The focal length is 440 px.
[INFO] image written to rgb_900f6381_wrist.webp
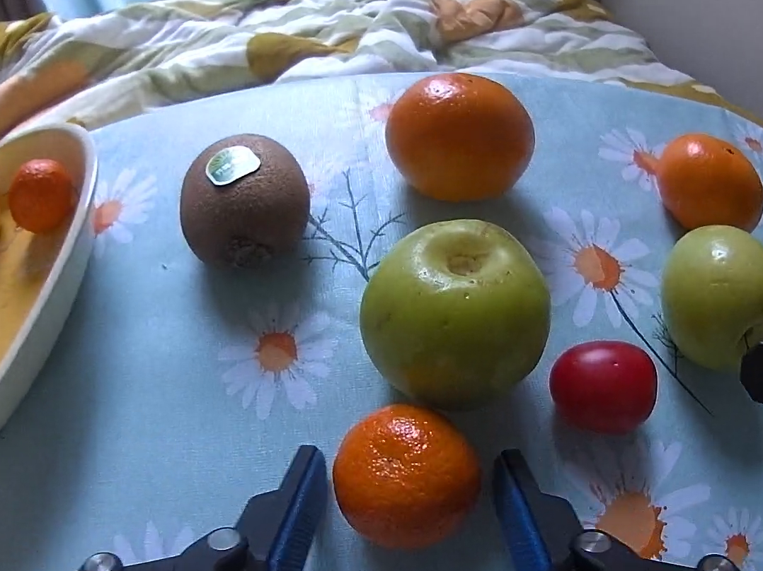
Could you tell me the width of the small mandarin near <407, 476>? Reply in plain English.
Somewhere near 36mm.
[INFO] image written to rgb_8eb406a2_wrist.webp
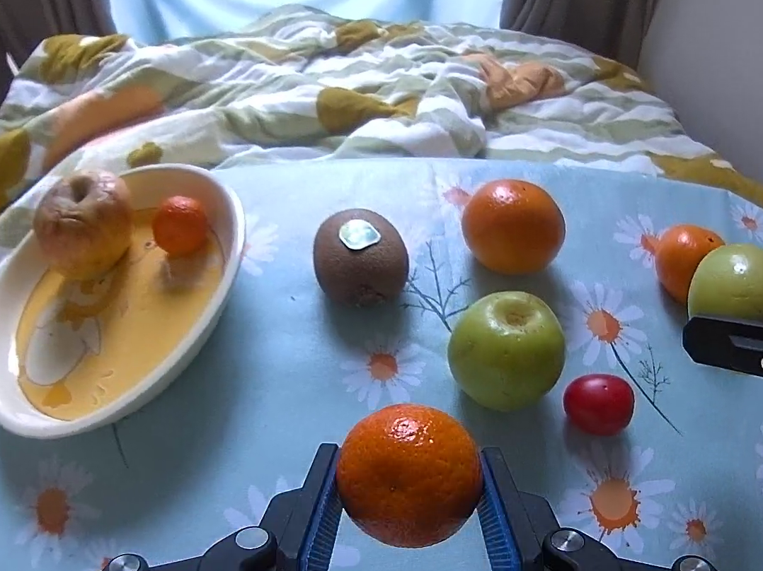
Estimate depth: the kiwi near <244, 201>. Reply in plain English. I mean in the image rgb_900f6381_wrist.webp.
Depth: 130mm.
